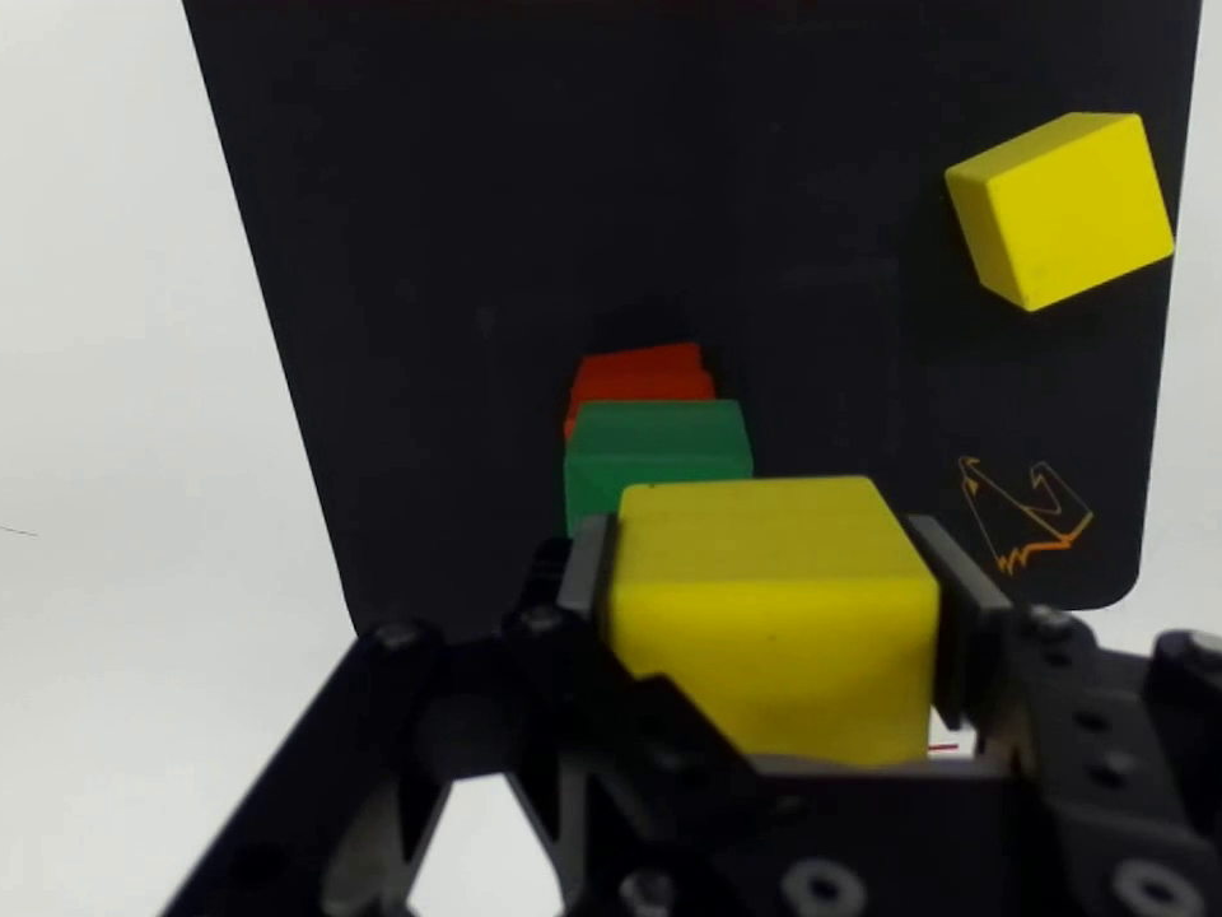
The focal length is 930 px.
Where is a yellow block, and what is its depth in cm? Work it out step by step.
Position in the image: (1059, 201)
Endpoints: (1032, 131), (1095, 286)
Span in pixels = sqrt((1095 - 1032)**2 + (286 - 131)**2) = 167 px
Real span ~ 5.8 cm
Depth = focal length * real span / span in pixels = 930 * 5.8 / 167 = 32.3 cm
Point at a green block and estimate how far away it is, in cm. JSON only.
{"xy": [640, 441], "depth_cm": 25.7}
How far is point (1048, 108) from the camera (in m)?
0.349
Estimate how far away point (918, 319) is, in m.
0.383
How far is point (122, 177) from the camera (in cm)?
39.1
